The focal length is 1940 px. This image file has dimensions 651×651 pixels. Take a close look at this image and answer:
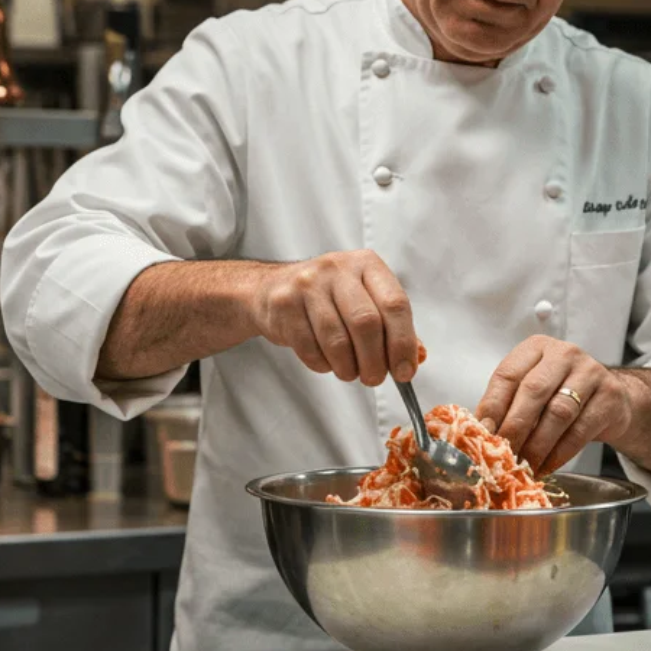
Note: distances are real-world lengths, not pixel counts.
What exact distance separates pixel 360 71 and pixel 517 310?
1.07ft

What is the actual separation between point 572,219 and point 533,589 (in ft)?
2.23

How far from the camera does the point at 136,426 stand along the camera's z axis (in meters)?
3.96

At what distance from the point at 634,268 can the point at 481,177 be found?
208mm

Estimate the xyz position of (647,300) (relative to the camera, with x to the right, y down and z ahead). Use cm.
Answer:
(37, -3, 225)

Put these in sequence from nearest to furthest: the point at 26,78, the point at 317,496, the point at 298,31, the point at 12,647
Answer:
the point at 317,496 < the point at 298,31 < the point at 12,647 < the point at 26,78

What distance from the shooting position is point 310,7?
7.45 ft

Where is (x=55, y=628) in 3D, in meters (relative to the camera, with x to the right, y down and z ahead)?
(-0.45, 0.50, 3.25)

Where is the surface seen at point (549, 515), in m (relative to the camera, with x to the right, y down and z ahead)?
(0.19, 0.16, 1.61)

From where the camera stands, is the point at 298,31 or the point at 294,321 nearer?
the point at 294,321

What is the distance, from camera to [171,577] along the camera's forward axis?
330 cm

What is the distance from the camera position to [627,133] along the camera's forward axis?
2.29 m

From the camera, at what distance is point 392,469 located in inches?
70.6

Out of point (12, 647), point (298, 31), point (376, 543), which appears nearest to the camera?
point (376, 543)

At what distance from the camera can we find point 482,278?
2178mm

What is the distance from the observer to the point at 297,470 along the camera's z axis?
2.14m

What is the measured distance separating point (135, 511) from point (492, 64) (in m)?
1.48

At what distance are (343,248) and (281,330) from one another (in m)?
0.45

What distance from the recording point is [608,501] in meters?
1.79

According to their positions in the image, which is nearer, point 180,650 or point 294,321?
point 294,321

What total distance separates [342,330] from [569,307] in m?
0.59

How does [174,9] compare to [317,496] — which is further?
[174,9]

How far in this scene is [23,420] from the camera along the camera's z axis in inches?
147
